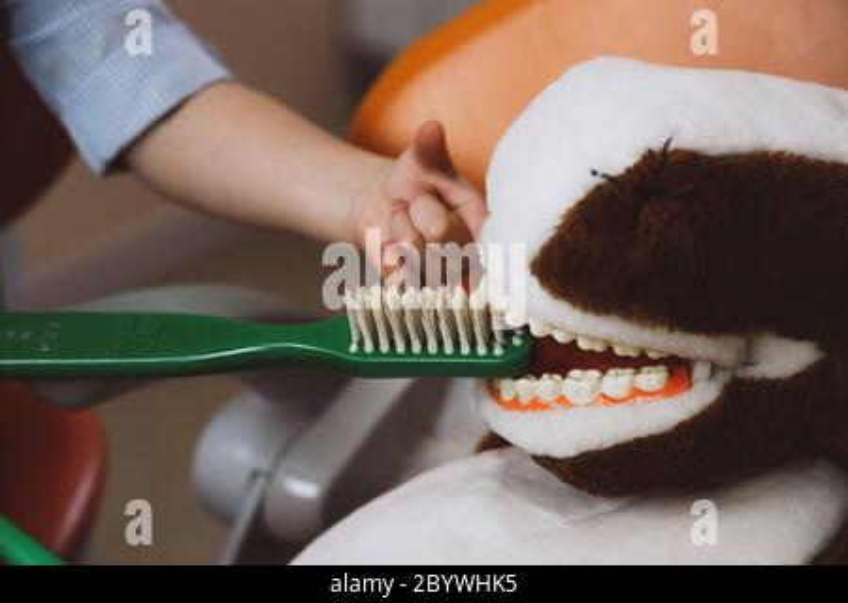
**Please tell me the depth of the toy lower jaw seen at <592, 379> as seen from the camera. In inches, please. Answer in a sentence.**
From where the picture was taken, the toy lower jaw seen at <592, 379> is about 41.0 inches away.

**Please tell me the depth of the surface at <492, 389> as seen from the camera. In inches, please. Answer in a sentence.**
From where the picture was taken, the surface at <492, 389> is about 42.8 inches away.

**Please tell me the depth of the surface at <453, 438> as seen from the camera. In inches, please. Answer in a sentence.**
From where the picture was taken, the surface at <453, 438> is about 55.2 inches away.

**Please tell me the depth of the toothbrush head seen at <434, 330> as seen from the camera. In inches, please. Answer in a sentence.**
From where the picture was taken, the toothbrush head seen at <434, 330> is about 42.3 inches away.

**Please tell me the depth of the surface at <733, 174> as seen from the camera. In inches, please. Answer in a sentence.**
From where the picture was taken, the surface at <733, 174> is about 38.4 inches away.

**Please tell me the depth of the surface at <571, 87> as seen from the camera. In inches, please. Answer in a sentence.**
From where the picture was taken, the surface at <571, 87> is about 40.5 inches away.

